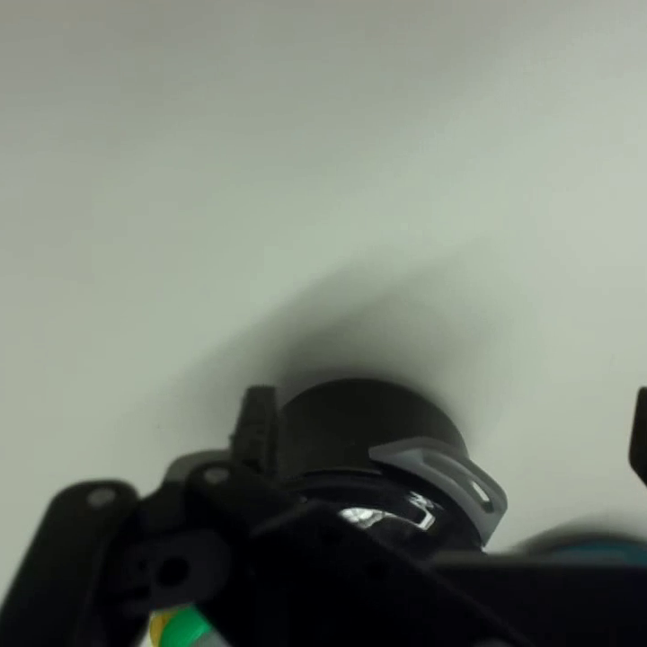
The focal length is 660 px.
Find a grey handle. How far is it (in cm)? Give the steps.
Location: (423, 456)
Opposite edges: (398, 441), (500, 518)
Apparent span = sqrt((500 - 398)**2 + (518 - 441)**2) = 128 px
Physical span ~ 5.4 cm
Distance = focal length * physical span / apparent span = 660 * 5.4 / 128 = 27.8 cm
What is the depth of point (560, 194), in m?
0.28
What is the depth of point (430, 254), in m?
0.30
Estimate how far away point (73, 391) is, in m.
0.36
